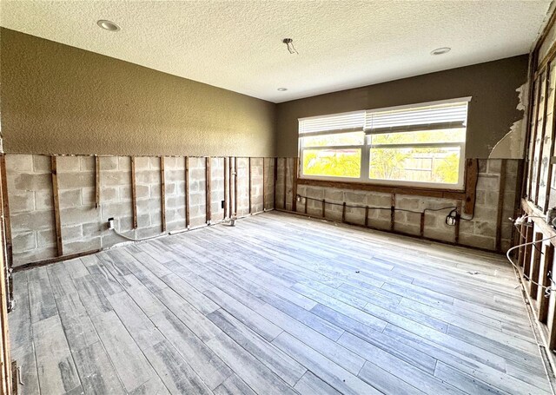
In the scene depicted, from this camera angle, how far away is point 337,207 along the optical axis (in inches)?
202

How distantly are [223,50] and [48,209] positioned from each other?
2866 millimetres

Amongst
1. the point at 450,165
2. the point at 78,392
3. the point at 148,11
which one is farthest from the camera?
the point at 450,165

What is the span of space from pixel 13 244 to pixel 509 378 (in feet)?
15.0

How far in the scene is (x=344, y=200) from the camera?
5012mm

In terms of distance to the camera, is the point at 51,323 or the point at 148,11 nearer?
the point at 51,323

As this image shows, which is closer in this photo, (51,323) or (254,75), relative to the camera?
(51,323)

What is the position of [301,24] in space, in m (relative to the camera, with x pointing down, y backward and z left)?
(-1.73, -2.54, -0.24)

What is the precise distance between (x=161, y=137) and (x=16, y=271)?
238 cm

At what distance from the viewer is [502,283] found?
8.76 feet

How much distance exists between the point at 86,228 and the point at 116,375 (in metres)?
2.49

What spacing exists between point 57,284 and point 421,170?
497cm

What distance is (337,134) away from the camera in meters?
5.07

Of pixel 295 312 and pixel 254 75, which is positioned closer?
pixel 295 312

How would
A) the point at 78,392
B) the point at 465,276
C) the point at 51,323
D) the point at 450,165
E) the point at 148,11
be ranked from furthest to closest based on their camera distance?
the point at 450,165
the point at 465,276
the point at 148,11
the point at 51,323
the point at 78,392

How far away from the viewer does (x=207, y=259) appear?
3.26m

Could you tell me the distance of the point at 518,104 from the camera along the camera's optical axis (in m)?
3.23

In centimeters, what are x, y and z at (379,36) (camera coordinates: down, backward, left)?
(-175, -275, -110)

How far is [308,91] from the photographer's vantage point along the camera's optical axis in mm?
4992

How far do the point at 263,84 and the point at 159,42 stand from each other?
6.46 feet

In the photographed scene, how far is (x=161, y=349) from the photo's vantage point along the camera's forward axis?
1734 millimetres

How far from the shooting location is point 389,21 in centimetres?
248

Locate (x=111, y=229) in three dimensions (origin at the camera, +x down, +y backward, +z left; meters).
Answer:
(0.45, -3.58, 2.35)
